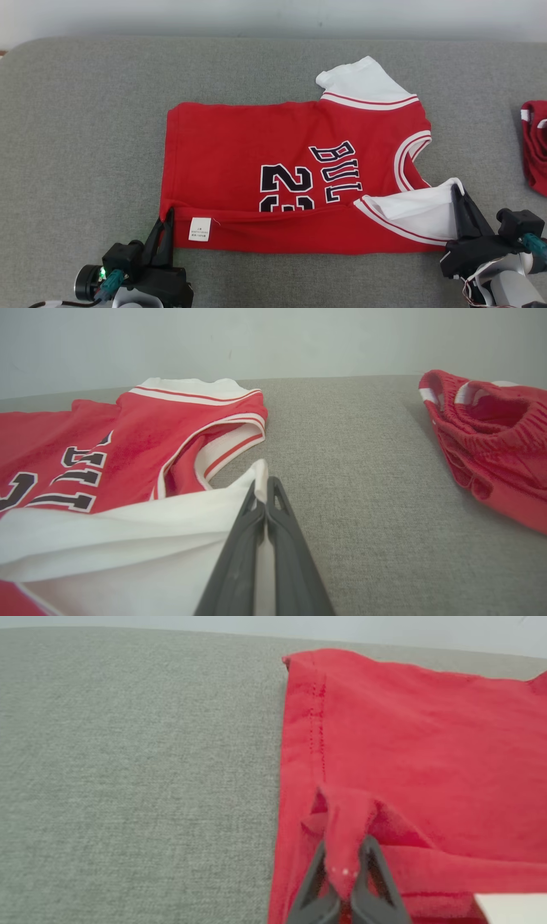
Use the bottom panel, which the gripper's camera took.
Depth of point column 121, row 869 from the viewer?
14.0cm
What is the range offset of point column 429, row 643 behind point column 135, row 795?
33.4cm
Report the depth value at point column 73, row 787.
17.5cm
